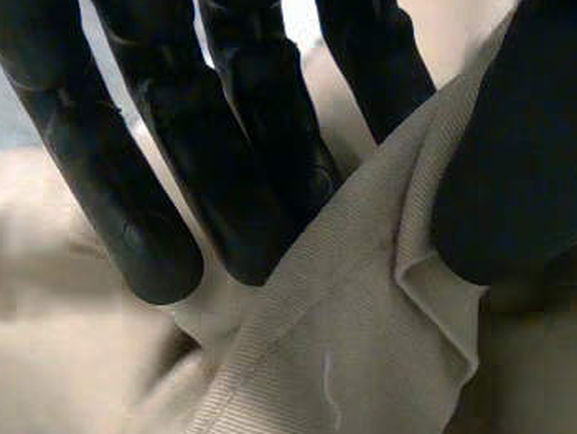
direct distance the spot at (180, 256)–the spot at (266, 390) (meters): 0.030
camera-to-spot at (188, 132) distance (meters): 0.125
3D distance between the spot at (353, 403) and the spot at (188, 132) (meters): 0.059
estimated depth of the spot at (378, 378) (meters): 0.113
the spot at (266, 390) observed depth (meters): 0.113
